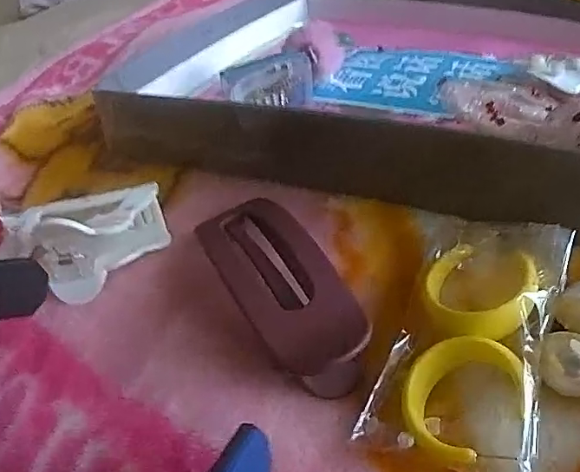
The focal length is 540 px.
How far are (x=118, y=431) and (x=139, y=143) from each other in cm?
15.1

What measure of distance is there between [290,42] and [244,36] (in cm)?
9.2

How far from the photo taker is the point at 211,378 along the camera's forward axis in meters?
0.17

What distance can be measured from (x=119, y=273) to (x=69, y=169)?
0.11 m

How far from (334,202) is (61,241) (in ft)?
0.38

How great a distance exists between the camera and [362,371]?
0.16m

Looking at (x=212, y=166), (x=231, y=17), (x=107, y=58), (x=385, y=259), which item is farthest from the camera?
(x=107, y=58)

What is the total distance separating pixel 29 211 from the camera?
0.23 meters

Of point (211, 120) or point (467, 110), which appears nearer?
point (467, 110)

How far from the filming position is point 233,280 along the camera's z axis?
0.18m

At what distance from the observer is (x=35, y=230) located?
21.8cm

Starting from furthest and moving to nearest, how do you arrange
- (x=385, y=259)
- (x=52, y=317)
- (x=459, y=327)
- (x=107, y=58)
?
1. (x=107, y=58)
2. (x=52, y=317)
3. (x=385, y=259)
4. (x=459, y=327)

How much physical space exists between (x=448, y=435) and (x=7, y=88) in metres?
0.54

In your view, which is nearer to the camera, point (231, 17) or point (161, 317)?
point (161, 317)

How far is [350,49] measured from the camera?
0.35m

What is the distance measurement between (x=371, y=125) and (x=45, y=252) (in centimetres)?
14.5

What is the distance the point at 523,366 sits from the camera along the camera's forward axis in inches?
5.22

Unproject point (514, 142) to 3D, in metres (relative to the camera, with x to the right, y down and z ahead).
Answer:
(0.071, -0.032, 0.160)

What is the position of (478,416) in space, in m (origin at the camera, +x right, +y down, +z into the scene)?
(0.053, 0.052, 0.140)

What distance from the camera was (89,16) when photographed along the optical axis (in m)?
0.74

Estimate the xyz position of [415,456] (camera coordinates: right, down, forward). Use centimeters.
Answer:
(3.3, 6.2, 13.7)

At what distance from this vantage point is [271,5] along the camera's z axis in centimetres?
38.0
